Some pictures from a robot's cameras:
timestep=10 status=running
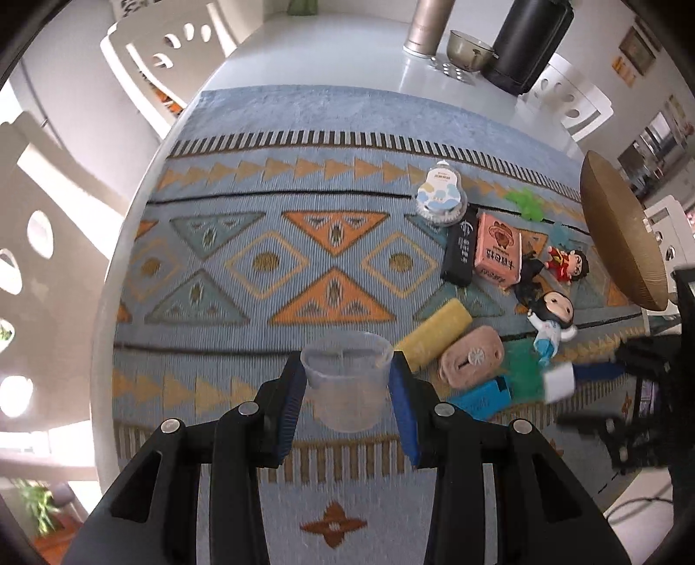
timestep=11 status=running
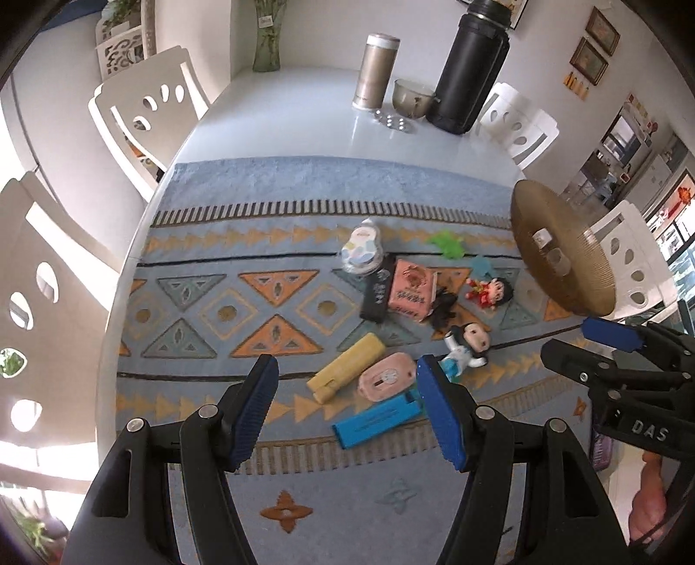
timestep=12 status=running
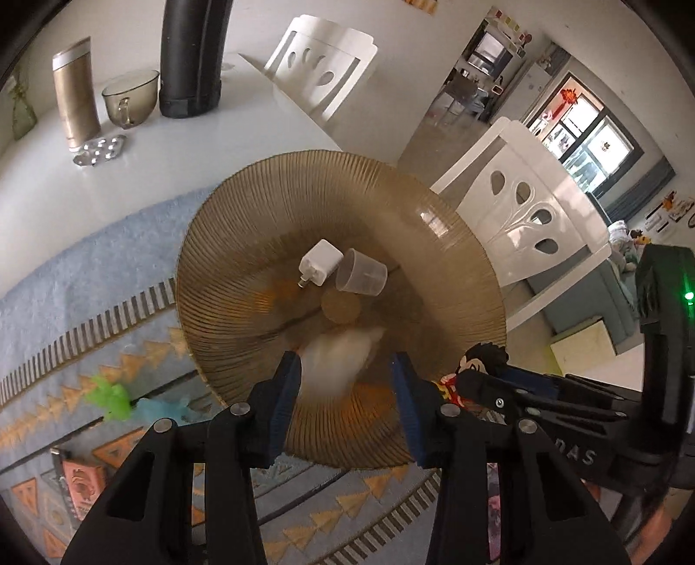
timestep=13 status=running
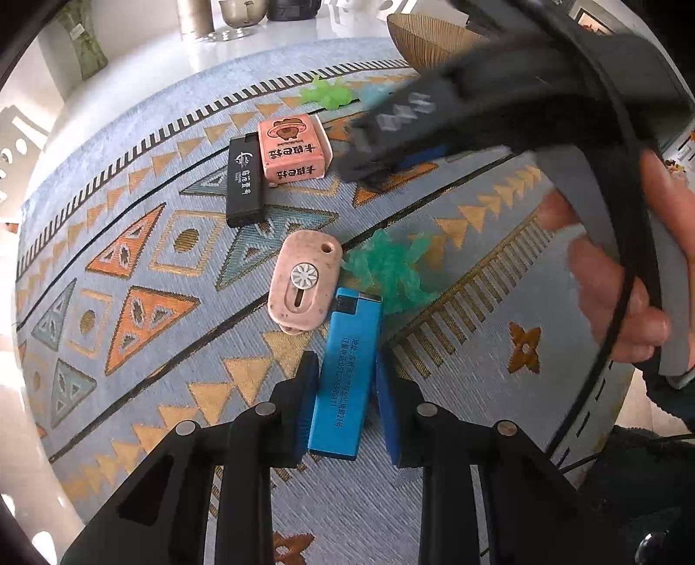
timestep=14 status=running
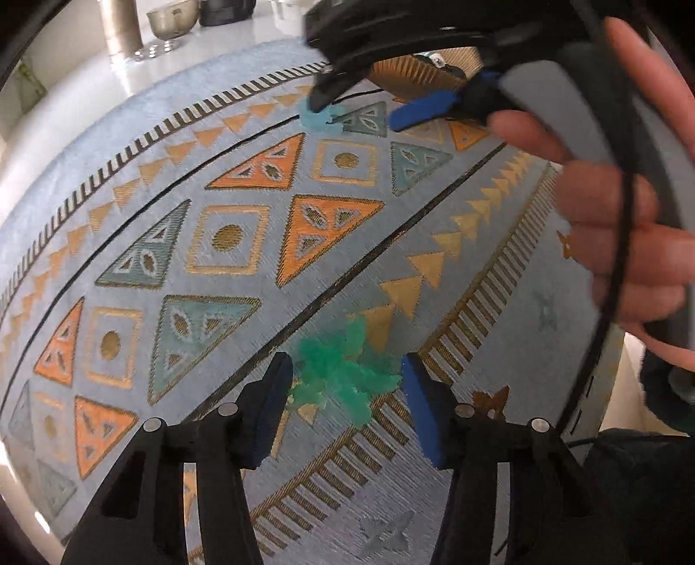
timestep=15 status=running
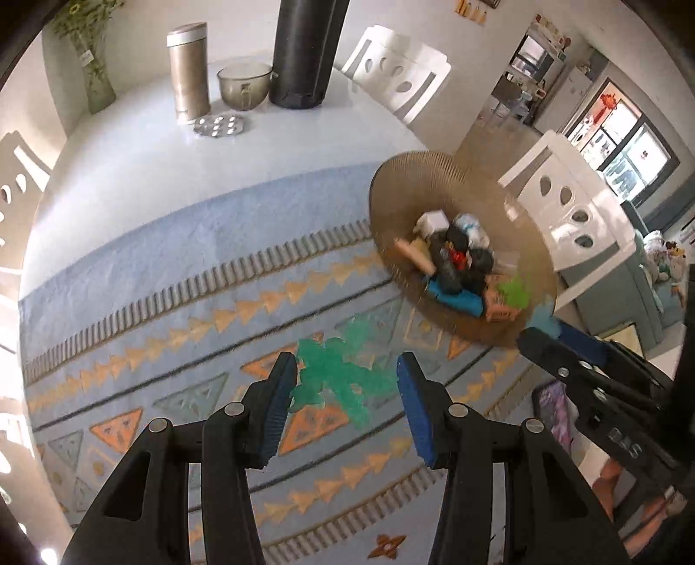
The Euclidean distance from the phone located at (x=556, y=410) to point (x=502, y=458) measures 32.7 cm.
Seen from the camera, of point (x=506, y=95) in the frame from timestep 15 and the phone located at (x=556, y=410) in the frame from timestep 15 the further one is point (x=506, y=95) in the frame from timestep 15.
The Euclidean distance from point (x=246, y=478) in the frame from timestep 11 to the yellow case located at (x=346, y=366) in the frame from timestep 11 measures 13.4 cm.
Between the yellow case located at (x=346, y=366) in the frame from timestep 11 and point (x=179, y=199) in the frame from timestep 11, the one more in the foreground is the yellow case located at (x=346, y=366) in the frame from timestep 11.
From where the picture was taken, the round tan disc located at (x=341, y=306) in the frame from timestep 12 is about 24.4 cm away.
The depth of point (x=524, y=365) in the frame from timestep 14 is 15.1 cm.
